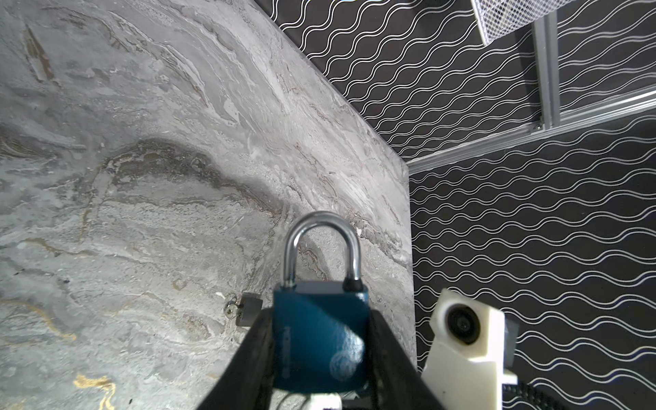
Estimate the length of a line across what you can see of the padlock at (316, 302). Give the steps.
Physical size ≈ 3.6 cm
Endpoints: (273, 302), (368, 302)
Size in pixels = 368 − 273 = 95 px
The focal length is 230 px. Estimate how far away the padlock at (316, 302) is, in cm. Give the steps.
Depth = focal length × physical size / size in pixels = 230 × 3.6 / 95 = 8.7 cm
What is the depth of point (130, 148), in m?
0.25
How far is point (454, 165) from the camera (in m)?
0.80
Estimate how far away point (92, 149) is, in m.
0.23
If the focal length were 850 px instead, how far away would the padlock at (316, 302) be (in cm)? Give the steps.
Depth = focal length × physical size / size in pixels = 850 × 3.6 / 95 = 32.2 cm
